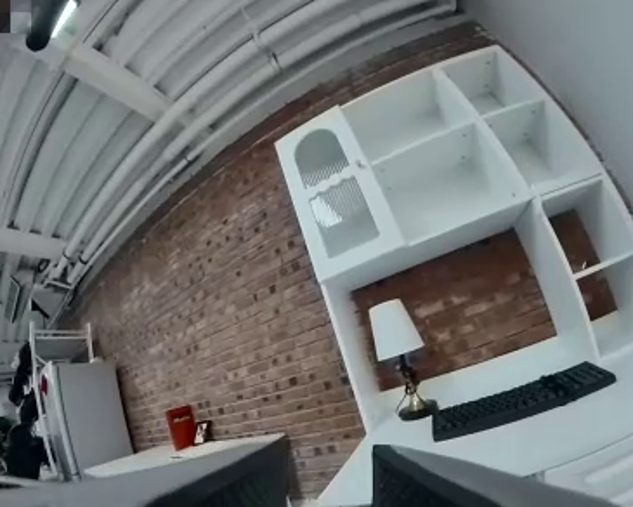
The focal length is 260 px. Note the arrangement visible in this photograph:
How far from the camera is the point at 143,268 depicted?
193.3 cm

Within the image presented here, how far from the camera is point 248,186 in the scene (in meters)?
1.580

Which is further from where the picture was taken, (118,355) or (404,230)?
(118,355)

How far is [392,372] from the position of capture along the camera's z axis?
0.951 meters

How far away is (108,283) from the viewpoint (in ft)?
7.265

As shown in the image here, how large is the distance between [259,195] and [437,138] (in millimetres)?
997

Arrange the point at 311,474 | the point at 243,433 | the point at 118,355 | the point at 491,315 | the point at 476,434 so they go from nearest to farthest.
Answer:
1. the point at 476,434
2. the point at 491,315
3. the point at 311,474
4. the point at 243,433
5. the point at 118,355

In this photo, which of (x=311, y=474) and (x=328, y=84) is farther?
(x=328, y=84)

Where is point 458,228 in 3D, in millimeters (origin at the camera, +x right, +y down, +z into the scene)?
(423, -90, 741)

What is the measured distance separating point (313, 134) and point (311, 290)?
66.8 centimetres

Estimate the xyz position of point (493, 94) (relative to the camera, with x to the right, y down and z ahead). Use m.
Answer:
(0.760, -0.752, 1.003)

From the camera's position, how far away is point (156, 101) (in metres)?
1.541

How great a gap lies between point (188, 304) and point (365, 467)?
1487 millimetres

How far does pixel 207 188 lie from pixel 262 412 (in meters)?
1.465

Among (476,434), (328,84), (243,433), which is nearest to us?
(476,434)

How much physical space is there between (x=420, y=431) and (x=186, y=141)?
1.906 meters

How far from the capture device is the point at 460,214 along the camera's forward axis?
948mm

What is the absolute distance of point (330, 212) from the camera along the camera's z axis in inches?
35.82

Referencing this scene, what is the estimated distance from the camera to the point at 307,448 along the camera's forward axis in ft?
3.304

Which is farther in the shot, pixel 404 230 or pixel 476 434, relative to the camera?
pixel 404 230

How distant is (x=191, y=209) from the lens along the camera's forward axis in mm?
1789

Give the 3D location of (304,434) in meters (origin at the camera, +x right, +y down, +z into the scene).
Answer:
(-0.067, 0.842, 1.035)

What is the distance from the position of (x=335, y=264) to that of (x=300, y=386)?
0.652 metres
